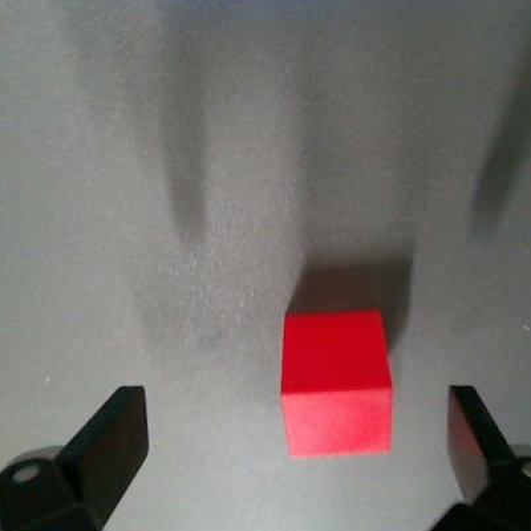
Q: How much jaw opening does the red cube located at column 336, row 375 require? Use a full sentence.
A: To grasp the red cube located at column 336, row 375, the gripper must open about 3.4 centimetres.
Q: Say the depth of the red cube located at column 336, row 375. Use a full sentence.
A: The red cube located at column 336, row 375 has a depth from the camera of 16.4 centimetres.
